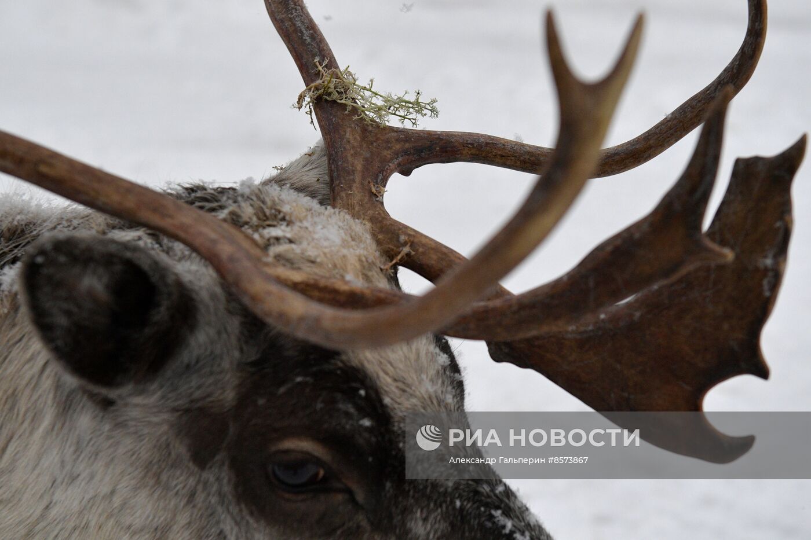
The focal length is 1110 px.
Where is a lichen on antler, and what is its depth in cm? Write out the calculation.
Pixel: (364, 99)
Endpoints: (306, 87), (439, 113)
Apparent span = √((439 - 306)² + (113 - 87)²) = 136 px
Physical span ≈ 8.5 cm
Distance = focal length · physical span / apparent span = 1110 · 8.5 / 136 = 69.4 cm
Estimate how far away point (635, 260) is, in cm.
46.1
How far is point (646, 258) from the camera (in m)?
0.46
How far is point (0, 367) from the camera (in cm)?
56.4
